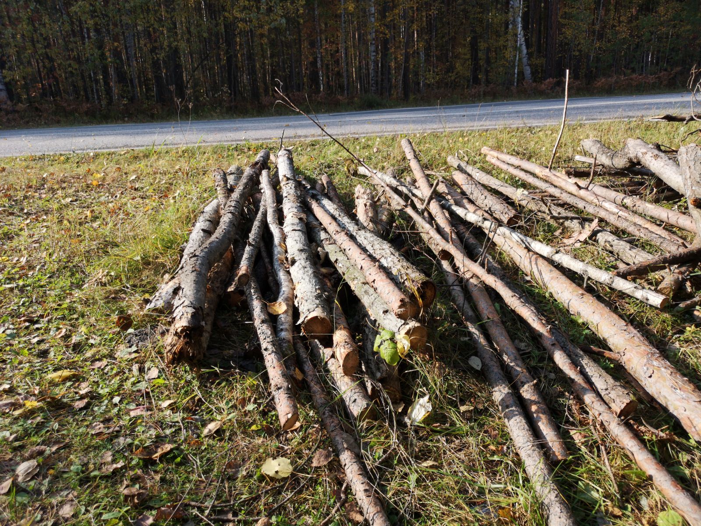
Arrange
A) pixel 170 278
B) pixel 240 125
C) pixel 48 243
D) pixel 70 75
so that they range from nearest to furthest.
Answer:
pixel 170 278, pixel 48 243, pixel 240 125, pixel 70 75

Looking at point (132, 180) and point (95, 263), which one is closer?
point (95, 263)

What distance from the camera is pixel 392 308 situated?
2852mm

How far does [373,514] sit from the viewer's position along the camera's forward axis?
2229 millimetres

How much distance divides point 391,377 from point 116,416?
6.04 feet

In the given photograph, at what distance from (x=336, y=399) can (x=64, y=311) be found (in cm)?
277

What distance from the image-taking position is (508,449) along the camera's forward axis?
2.61 meters

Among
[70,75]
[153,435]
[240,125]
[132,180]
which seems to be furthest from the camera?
[70,75]

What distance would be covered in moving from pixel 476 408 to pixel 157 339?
2.50 m

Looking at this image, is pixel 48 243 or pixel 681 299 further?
pixel 48 243

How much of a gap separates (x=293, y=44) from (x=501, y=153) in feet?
54.6

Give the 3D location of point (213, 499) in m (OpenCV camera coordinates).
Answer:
(-0.75, 1.29, 2.40)

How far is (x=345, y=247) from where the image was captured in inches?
144

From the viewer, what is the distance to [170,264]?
4.41 m

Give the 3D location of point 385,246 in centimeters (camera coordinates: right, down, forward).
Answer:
(28, -13, 353)

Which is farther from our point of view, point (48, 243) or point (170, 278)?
point (48, 243)

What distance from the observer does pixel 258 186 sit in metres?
5.73

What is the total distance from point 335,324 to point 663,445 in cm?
208

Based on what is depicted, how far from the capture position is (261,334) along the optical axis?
315cm

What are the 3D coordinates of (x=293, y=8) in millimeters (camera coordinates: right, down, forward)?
(-2327, -10333, 17875)

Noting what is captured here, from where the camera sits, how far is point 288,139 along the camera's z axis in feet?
26.9

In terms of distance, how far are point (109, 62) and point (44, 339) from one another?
16.5 m

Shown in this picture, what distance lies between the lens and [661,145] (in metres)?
5.16
